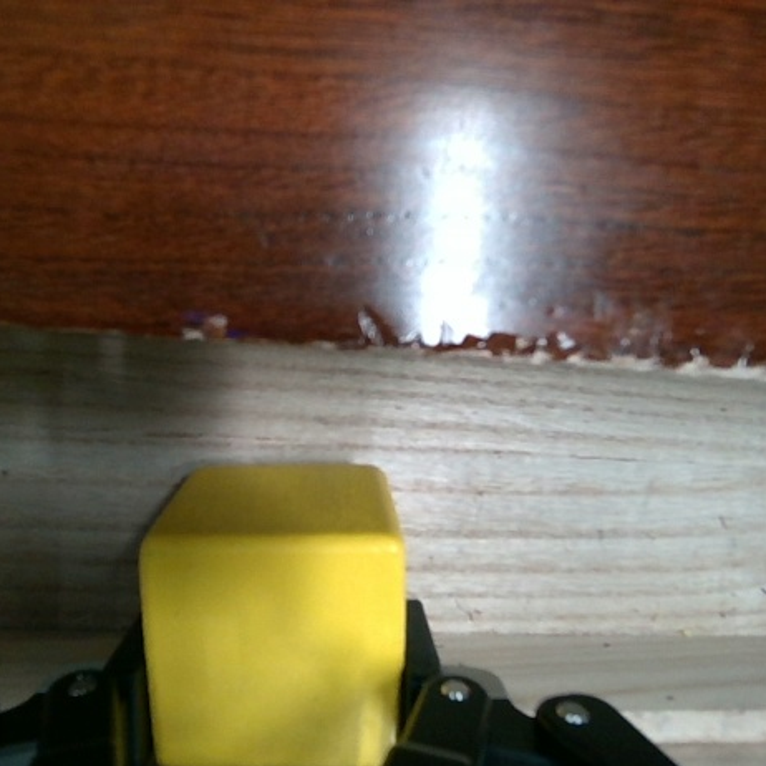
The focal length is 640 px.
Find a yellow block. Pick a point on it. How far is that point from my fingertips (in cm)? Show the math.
Where the fingertips would meet: at (290, 634), depth ≈ 16.4 cm
Yellow block: at (274, 564), depth ≈ 11.7 cm
Ahead = object depth − fingertip depth = 11.7 − 16.4 = -4.7 cm
Right of the fingertips ≈ 0.0 cm
Down from the fingertips ≈ -3.0 cm
Distance = √(ahead² + right² + down²) = √((-4.7)² + 0.0² + (-3.0)²) = 5.6 cm
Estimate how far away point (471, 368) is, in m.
0.181
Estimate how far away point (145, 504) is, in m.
0.175
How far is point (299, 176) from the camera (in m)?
0.087
